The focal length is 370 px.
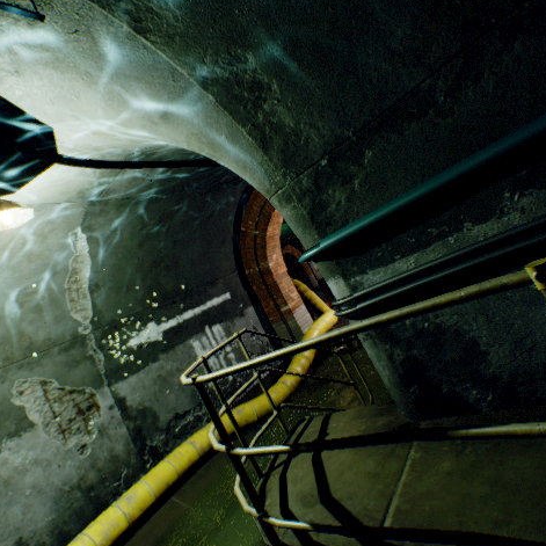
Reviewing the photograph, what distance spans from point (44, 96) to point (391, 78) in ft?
8.71

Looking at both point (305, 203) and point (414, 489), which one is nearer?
point (414, 489)

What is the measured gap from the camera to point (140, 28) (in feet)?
7.82

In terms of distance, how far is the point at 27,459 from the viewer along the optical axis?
490 cm

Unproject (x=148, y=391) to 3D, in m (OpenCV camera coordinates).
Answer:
(-2.21, 2.07, 6.64)

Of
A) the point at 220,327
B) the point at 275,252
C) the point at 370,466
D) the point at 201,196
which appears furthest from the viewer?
the point at 275,252

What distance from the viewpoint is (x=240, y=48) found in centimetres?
249

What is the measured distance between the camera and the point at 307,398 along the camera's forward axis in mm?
7849

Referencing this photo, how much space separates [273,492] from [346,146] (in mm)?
2901

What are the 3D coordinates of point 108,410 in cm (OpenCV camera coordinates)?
(-265, 219, 600)

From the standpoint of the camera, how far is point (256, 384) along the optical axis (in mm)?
8514

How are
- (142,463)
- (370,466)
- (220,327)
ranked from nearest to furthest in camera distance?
(370,466), (142,463), (220,327)

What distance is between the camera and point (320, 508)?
2767mm

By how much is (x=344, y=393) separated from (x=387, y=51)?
6.43 metres

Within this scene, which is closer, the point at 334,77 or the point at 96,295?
the point at 334,77

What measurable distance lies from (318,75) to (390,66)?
1.58 feet

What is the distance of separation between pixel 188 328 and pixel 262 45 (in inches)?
244

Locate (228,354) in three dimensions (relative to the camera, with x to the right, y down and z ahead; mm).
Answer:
(-999, 1777, 8367)

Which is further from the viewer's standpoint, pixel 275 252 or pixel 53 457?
pixel 275 252

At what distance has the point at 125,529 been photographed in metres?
5.15

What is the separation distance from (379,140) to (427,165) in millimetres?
369

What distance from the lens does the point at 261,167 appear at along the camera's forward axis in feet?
10.2

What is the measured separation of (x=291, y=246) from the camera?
31103 millimetres
